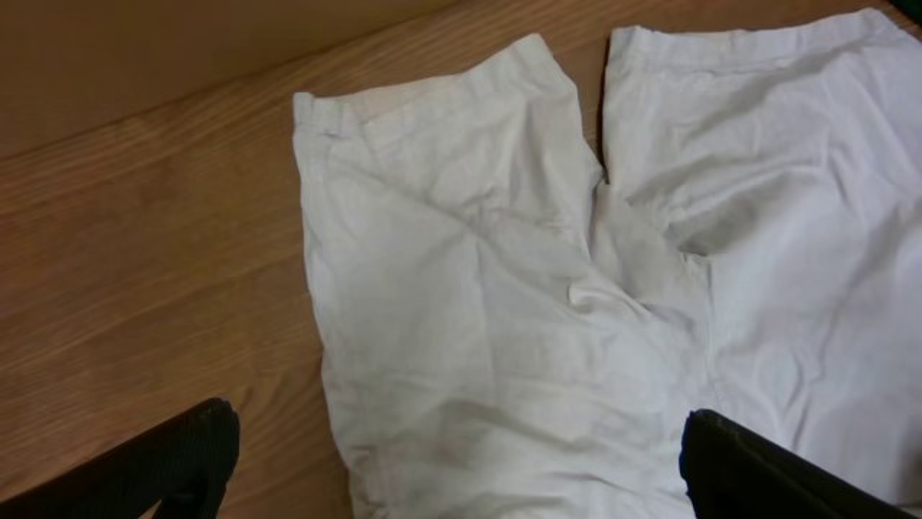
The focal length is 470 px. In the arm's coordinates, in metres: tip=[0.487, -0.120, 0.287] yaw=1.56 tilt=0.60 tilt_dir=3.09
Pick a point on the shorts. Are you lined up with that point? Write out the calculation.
Shorts: pixel (555, 307)
Going straight down, the gripper lands at: (452, 353)
Error right in the image ≈ 0.086 m
Error up in the image ≈ 0.038 m
Image right, in the arm's axes = (cos(yaw), sin(yaw)) = (cos(1.56), sin(1.56)) = (0.011, 1.000)
Image up, in the arm's axes = (-sin(yaw), cos(yaw)) = (-1.000, 0.011)
Move = error right · image right + error up · image up = 0.086 · (0.011, 1.000) + 0.038 · (-1.000, 0.011) = (-0.037, 0.086) m
Goal = tip + move = (0.487, -0.120) + (-0.037, 0.086) = (0.450, -0.034) m
Distance to move = √((-0.037)² + 0.086²) = 0.094 m
Lined up (within 0.02 m)? 0.094 ≥ 0.02, so no
